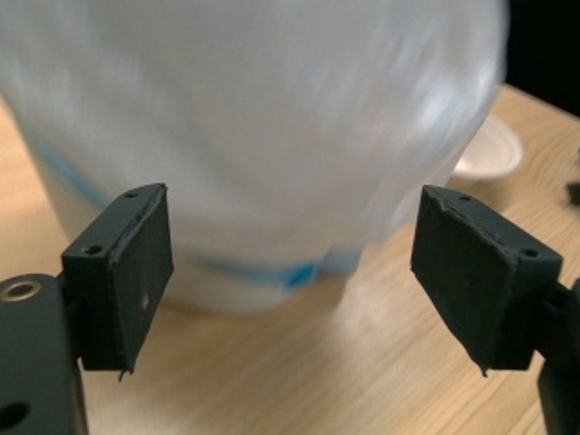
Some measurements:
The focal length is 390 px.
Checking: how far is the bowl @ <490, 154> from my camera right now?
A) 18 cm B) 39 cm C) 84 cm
B
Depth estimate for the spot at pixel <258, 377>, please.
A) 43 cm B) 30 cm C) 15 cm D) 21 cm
D
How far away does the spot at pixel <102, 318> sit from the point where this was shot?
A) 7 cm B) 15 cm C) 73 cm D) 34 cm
A
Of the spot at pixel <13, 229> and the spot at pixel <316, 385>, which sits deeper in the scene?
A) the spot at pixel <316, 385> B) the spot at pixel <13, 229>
B
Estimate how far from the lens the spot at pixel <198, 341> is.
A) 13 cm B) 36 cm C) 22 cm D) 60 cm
C
